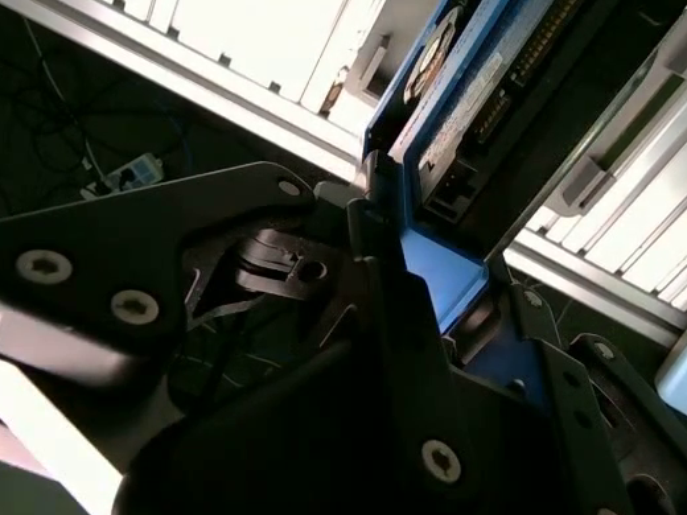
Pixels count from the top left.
Question: Could you tell me how far apart the point at (98, 207) and the point at (64, 192) really are? In centimeters, please. A rough figure will do.
Answer: 149 cm.

Question: What's the depth to the point at (68, 267)? In centimeters, please. A rough figure will do.
Answer: 7 cm.

Question: From the point at (666, 57), how far is the point at (68, 267)? In centimeters, please. A rough figure will do.
Answer: 39 cm.

